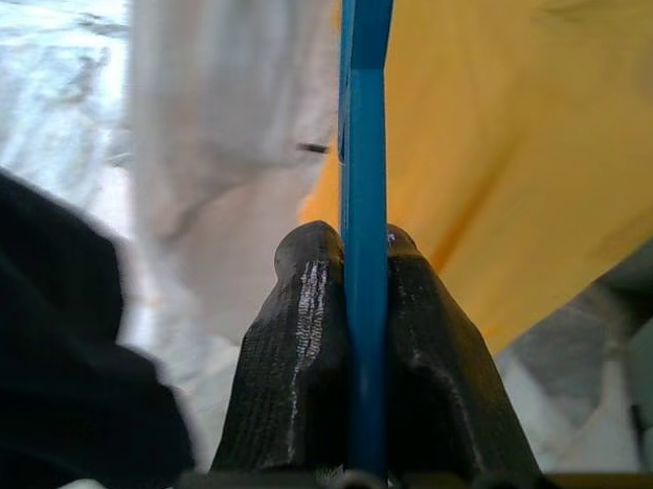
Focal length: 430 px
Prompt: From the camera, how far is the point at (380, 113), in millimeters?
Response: 76

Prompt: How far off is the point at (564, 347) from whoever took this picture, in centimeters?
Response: 88.6

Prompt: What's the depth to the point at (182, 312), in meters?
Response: 0.829

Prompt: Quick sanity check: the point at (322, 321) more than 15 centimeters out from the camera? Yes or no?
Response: no

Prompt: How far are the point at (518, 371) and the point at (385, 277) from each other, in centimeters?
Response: 91.0

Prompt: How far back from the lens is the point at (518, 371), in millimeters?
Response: 854

